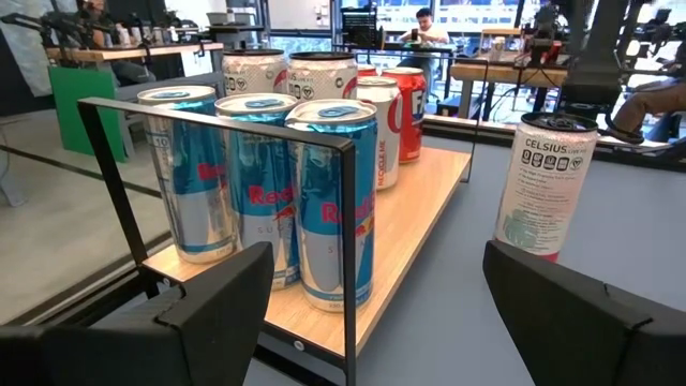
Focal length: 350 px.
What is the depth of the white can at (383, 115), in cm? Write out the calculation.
Real size: about 12.4 cm
Endpoints: (376, 76), (396, 182)
Apparent size = sqrt((396 - 376)^2 + (182 - 76)^2) = 108 px
Distance = focal length * real size / apparent size = 350 * 12.4 / 108 = 40.2 cm
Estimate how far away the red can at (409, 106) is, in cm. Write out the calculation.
Real size: about 11.9 cm
Endpoints: (401, 67), (419, 154)
Apparent size = sqrt((419 - 401)^2 + (154 - 67)^2) = 89 px
Distance = focal length * real size / apparent size = 350 * 11.9 / 89 = 46.8 cm
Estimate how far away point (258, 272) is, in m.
0.09
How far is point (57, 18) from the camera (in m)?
3.28
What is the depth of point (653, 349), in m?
0.05
